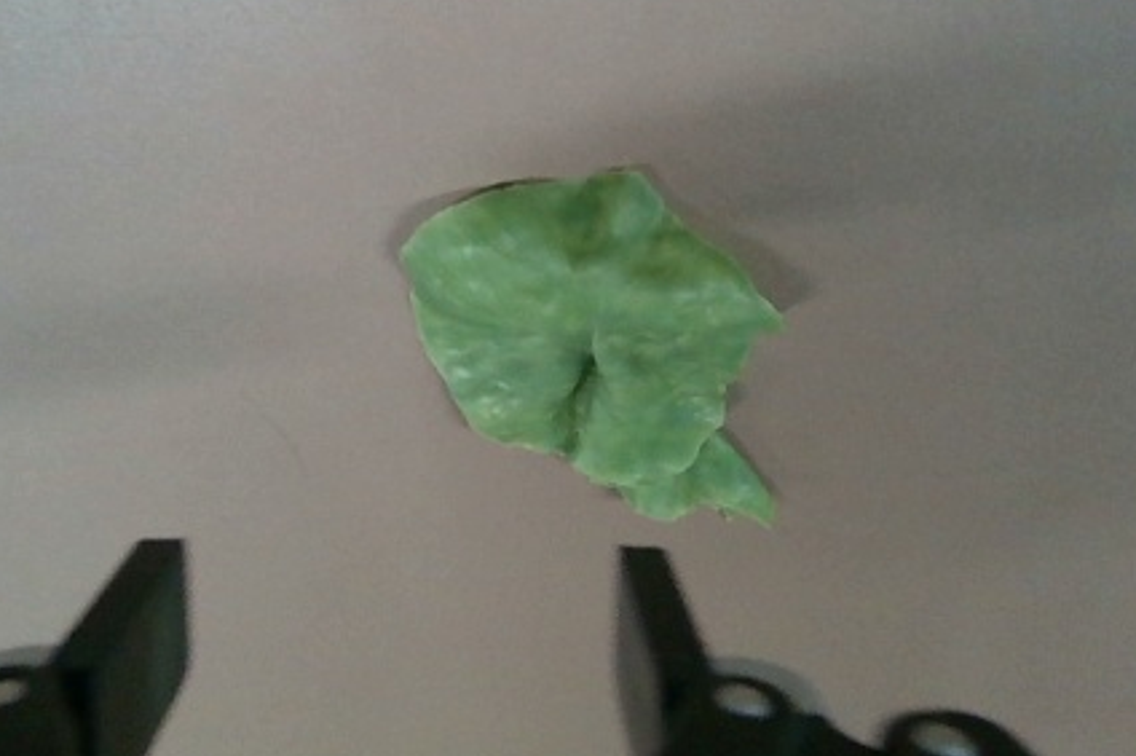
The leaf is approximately 10.1 cm in width.
